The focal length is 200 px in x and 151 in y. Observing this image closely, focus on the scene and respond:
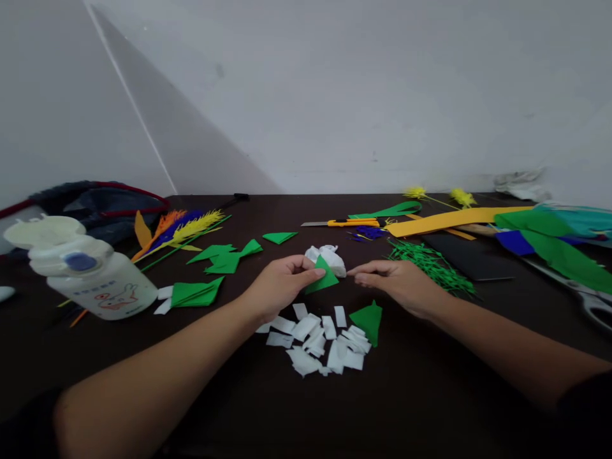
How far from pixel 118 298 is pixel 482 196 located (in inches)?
40.26

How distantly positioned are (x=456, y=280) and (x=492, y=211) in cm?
34.6

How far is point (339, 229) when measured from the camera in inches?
20.06

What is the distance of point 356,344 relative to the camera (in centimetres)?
23.6

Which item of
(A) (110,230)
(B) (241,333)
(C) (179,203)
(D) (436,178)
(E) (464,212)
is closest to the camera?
(B) (241,333)

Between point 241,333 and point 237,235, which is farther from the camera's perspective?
point 237,235

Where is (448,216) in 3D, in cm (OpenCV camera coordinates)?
(37.9, -4.6, 53.2)

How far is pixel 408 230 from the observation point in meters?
0.49

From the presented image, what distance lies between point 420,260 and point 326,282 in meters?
0.22

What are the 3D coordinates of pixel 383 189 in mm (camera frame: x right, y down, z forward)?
(284, -197, 735)

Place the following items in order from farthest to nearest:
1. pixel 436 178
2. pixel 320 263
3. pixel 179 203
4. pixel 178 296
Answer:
1. pixel 179 203
2. pixel 436 178
3. pixel 178 296
4. pixel 320 263

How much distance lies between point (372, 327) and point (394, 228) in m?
0.32

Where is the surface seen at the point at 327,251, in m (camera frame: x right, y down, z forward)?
(0.044, 0.059, 0.414)

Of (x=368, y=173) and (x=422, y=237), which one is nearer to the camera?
(x=422, y=237)

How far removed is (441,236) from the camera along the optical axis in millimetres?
462

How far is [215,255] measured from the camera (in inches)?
16.32

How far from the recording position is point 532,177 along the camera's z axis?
0.66 metres

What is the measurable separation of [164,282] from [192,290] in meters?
0.07

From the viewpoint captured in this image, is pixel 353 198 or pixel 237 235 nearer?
pixel 237 235

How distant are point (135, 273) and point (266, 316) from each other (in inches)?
8.42

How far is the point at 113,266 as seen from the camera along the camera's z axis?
247 millimetres

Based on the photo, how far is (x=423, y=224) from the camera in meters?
0.51

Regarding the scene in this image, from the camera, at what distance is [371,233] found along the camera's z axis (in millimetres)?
484
